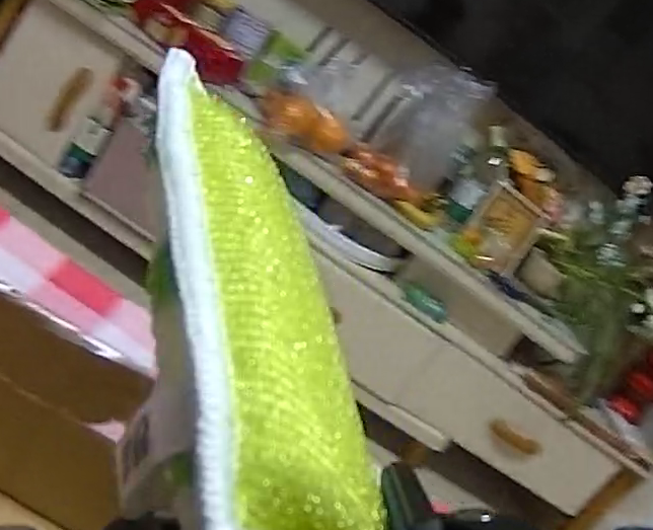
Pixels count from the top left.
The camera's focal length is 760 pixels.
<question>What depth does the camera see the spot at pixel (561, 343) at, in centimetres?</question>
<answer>roughly 147.4 cm</answer>
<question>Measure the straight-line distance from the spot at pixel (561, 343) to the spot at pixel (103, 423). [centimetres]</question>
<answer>roughly 130.6 cm</answer>
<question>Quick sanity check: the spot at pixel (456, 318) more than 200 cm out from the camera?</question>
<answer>no</answer>
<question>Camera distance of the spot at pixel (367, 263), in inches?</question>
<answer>roughly 57.3 in</answer>
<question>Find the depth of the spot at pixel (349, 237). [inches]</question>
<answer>roughly 57.5 in</answer>
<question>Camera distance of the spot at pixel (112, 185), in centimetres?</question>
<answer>roughly 138.0 cm</answer>
